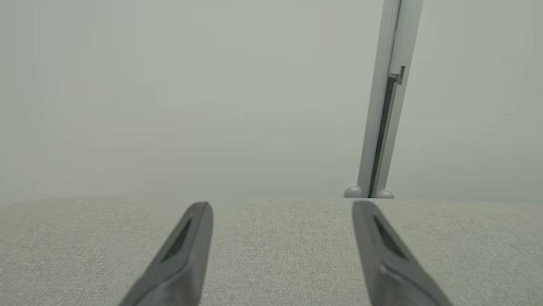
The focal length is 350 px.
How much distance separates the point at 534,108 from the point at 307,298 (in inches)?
27.23

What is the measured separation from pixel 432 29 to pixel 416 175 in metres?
0.295

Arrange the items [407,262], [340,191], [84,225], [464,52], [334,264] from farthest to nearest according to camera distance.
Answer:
[340,191] → [464,52] → [84,225] → [334,264] → [407,262]

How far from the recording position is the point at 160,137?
0.743 m

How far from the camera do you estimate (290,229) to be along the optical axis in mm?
371

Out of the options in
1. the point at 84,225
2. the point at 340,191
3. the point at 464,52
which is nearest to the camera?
the point at 84,225

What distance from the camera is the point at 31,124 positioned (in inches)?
28.93

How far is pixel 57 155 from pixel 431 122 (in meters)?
0.778

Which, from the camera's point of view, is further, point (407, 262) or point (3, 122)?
point (3, 122)

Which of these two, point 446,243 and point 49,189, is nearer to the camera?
point 446,243

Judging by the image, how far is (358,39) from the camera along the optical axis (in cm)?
67.4

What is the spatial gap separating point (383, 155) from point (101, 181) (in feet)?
2.004

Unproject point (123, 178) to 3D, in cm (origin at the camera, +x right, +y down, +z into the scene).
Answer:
(-31.9, 5.6, 77.6)

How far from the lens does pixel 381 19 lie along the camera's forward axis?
0.661 m

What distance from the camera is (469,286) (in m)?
0.279

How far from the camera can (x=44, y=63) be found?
0.693 metres

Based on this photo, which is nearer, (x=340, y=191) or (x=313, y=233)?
(x=313, y=233)

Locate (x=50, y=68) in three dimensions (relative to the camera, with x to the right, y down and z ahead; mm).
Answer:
(-416, -159, 696)

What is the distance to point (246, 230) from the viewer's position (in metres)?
0.367

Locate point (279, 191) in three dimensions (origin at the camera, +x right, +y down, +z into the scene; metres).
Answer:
(0.018, 0.086, 0.784)

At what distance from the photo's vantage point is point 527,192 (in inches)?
29.76

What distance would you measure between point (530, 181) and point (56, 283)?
88.4 centimetres

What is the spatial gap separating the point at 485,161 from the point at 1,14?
0.985 metres
